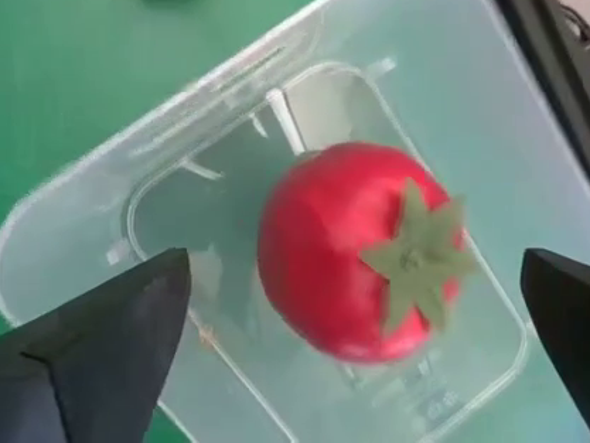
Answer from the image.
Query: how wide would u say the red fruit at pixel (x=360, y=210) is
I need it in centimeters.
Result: About 5.9 cm.
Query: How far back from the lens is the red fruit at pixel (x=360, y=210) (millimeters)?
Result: About 123 mm.
